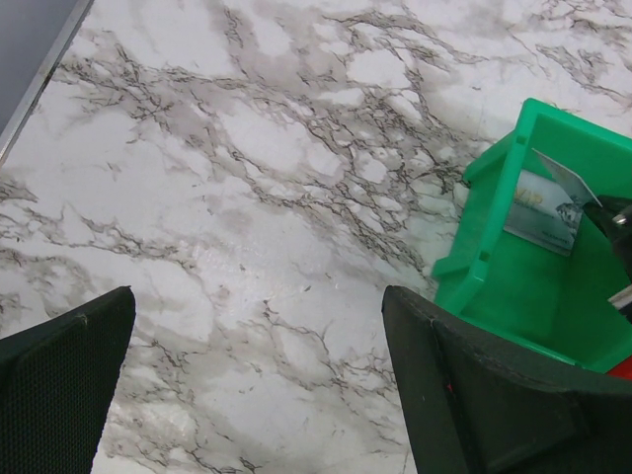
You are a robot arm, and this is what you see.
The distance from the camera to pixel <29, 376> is 0.080 m.
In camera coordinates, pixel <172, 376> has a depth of 0.320 m.
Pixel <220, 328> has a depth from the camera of 0.333 m.
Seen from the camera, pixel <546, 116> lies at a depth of 0.316 m.
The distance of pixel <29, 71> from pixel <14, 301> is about 0.210 m.
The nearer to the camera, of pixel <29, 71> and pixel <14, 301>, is pixel <14, 301>.
